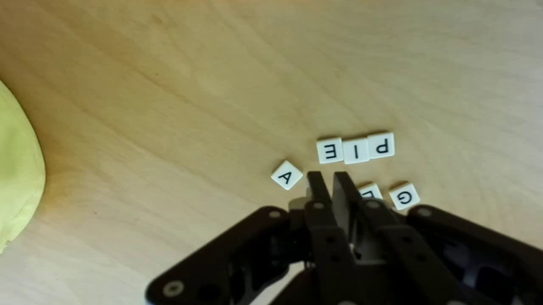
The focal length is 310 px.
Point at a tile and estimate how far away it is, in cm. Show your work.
Position in the image: (379, 140)
Edges: (368, 147), (394, 143)
Apparent span = sqrt((394 - 368)^2 + (147 - 143)^2) = 26 px
Actual span: about 1.9 cm
Depth = focal length * actual span / apparent span = 310 * 1.9 / 26 = 22.7 cm
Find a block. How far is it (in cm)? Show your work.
Position in the image: (287, 175)
Edges: (279, 184), (294, 166)
Apparent span = sqrt((294 - 279)^2 + (184 - 166)^2) = 23 px
Actual span: about 1.9 cm
Depth = focal length * actual span / apparent span = 310 * 1.9 / 23 = 25.6 cm
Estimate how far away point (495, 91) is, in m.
0.216
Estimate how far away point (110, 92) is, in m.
0.235
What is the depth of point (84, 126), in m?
0.247
